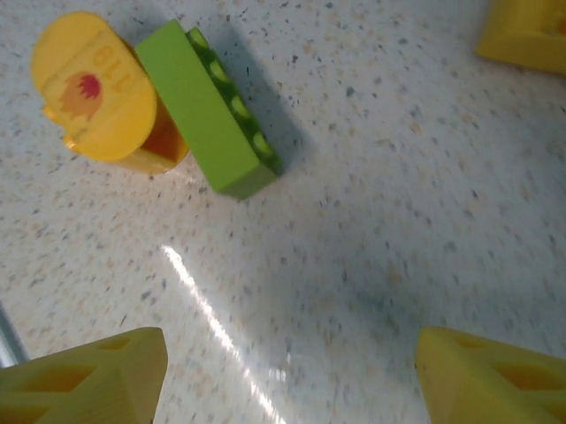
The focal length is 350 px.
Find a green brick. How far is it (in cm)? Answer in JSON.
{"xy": [208, 110], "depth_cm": 11.9}
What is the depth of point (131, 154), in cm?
12.5
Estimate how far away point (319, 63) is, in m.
0.144
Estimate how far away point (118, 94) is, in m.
0.125
